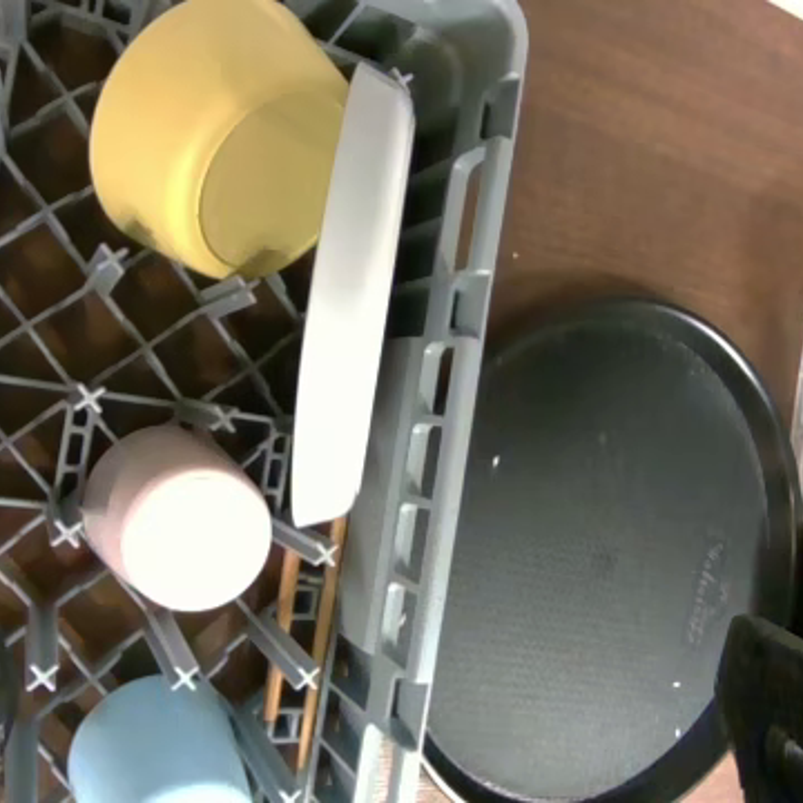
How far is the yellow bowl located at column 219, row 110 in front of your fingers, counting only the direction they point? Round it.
The gripper's remaining advance to be level with the yellow bowl located at column 219, row 110 is 21 cm.

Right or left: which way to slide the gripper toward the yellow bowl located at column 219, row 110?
Relative to the end effector, the yellow bowl located at column 219, row 110 falls on the left.

